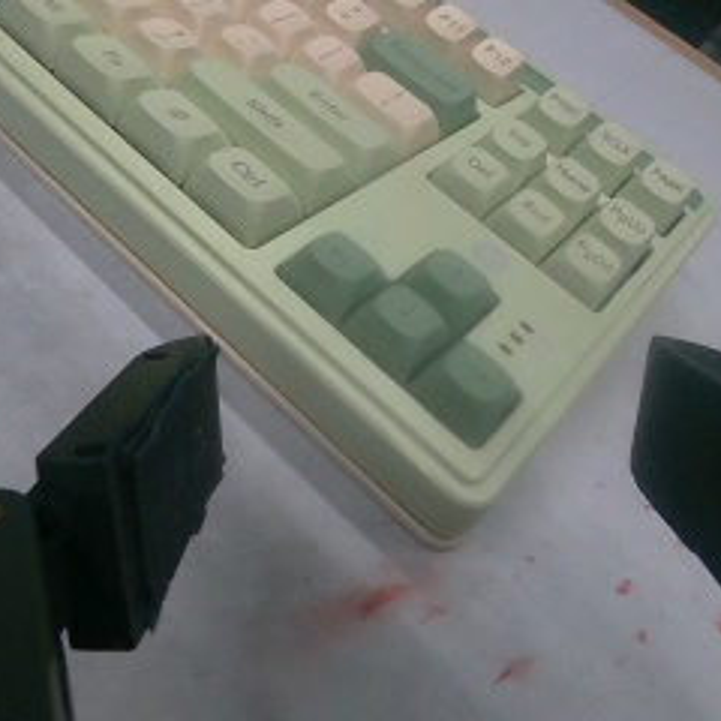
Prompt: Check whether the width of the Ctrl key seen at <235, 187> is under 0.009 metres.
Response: No.

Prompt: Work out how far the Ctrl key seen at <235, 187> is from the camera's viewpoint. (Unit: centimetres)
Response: About 14.3 centimetres.

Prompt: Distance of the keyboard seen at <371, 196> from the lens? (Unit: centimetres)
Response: About 16.4 centimetres.

